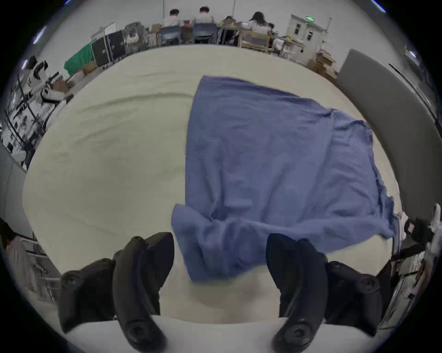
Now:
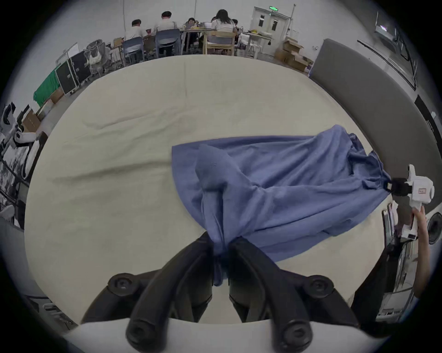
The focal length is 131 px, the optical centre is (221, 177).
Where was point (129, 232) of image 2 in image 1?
[133, 133]
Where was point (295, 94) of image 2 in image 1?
[316, 87]
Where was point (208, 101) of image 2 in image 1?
[233, 71]
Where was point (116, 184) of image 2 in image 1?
[138, 105]
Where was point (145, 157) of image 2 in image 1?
[170, 91]
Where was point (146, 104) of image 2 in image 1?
[179, 67]
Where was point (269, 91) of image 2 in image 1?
[290, 78]
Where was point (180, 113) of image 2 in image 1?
[207, 74]
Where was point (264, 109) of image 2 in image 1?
[281, 85]
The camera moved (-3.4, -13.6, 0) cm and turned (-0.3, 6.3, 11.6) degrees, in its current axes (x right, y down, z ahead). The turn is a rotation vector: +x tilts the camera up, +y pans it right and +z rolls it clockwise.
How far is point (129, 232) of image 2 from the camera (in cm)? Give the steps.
In image 1: (133, 133)
Lens distortion: too large to triangulate
Depth ≈ 17.2 cm
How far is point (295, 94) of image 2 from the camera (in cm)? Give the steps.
In image 1: (316, 87)
Lens distortion: too large to triangulate
Depth ≈ 48.6 cm
